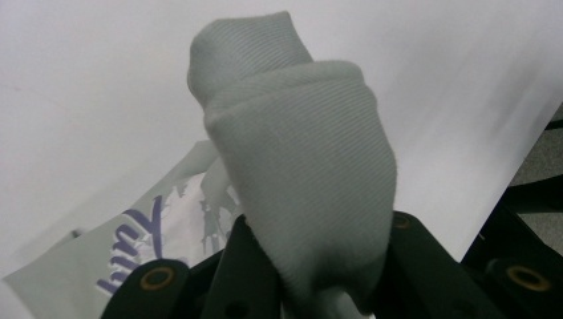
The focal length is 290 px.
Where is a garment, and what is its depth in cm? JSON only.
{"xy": [294, 128], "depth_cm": 6.2}
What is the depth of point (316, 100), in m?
0.063
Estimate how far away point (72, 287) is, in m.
0.229
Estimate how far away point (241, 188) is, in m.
0.067
